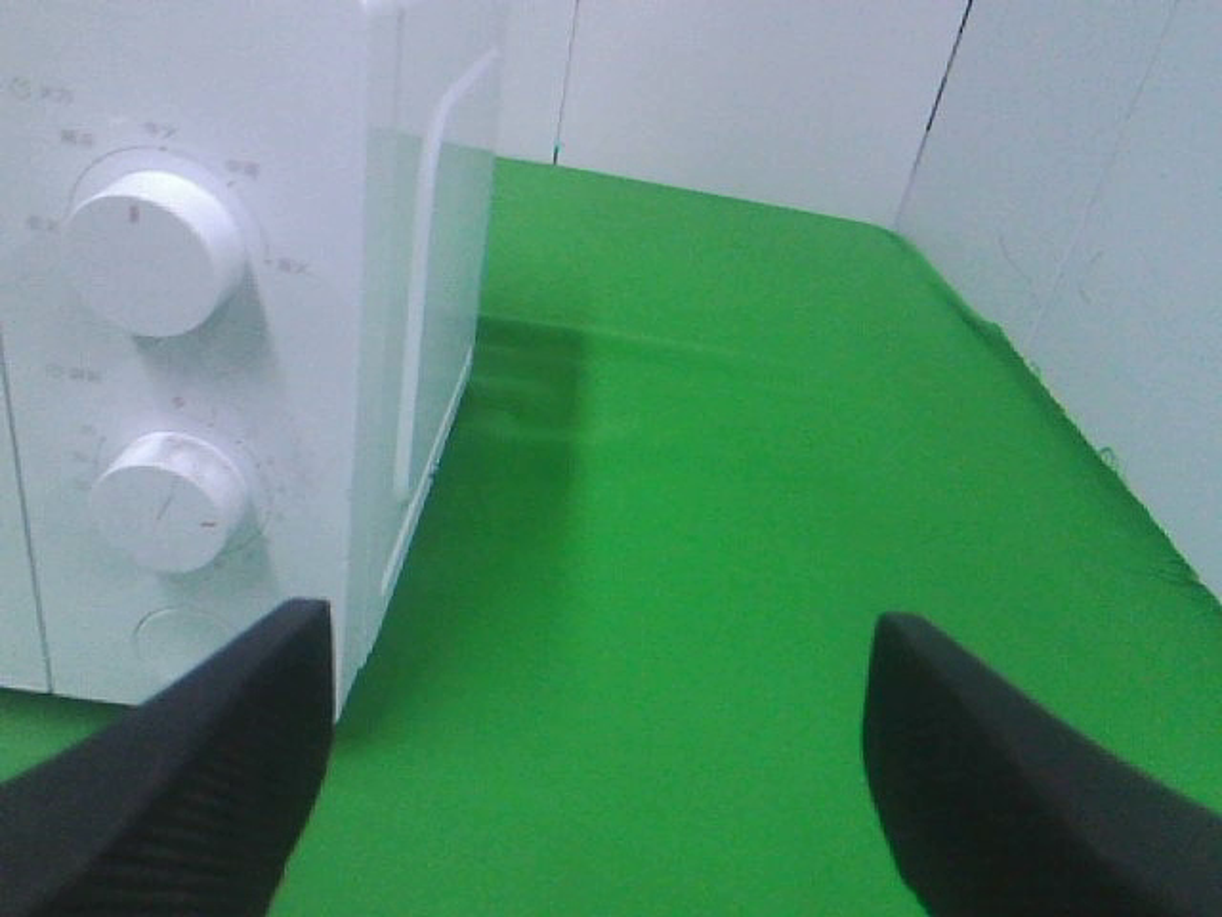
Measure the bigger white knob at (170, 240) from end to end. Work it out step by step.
Physical size ≈ 4.0 cm
Opposite edges: (86, 304), (220, 203)
Size in pixels = sqrt((220 - 86)^2 + (304 - 203)^2) = 168 px
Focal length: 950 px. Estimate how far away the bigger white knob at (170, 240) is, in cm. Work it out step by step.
Depth = focal length * physical size / size in pixels = 950 * 4.0 / 168 = 22.6 cm
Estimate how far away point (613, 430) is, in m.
0.568
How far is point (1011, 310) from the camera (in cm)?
77.7
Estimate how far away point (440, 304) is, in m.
0.389
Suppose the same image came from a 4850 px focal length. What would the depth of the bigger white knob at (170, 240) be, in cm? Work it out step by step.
Depth = focal length * physical size / size in pixels = 4850 * 4.0 / 168 = 115.5 cm
